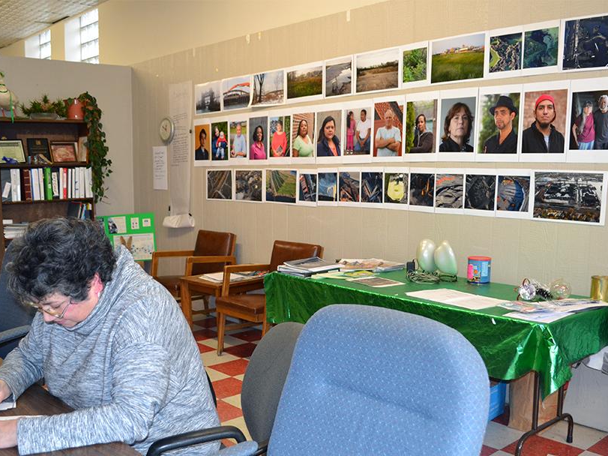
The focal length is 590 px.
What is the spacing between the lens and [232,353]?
4.68 m

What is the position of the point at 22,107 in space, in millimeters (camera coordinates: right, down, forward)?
(-2900, -1242, 6102)

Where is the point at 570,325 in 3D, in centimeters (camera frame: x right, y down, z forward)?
(124, 45, 272)

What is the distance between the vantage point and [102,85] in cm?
675

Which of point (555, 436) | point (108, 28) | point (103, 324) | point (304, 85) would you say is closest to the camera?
point (103, 324)

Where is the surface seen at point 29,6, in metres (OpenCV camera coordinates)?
(-3.64, -2.94, 7.85)

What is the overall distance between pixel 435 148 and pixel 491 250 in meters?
0.77

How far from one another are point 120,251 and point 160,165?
16.0 feet

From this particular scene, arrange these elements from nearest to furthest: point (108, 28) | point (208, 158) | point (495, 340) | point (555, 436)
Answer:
point (495, 340)
point (555, 436)
point (208, 158)
point (108, 28)

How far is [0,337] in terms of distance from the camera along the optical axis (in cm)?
281

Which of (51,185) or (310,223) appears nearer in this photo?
(310,223)

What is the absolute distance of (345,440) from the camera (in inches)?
50.9

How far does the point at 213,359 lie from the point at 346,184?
66.7 inches

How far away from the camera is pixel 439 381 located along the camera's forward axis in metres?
1.14

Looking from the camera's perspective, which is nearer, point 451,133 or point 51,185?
point 451,133

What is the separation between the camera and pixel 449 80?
381cm

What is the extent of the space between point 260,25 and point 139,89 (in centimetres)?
224

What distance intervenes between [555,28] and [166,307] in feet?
9.04

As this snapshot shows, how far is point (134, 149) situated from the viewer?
696cm

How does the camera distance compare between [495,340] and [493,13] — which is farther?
[493,13]

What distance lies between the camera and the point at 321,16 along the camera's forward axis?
4.63 metres

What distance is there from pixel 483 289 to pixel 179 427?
7.09 ft

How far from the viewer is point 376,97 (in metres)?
4.27
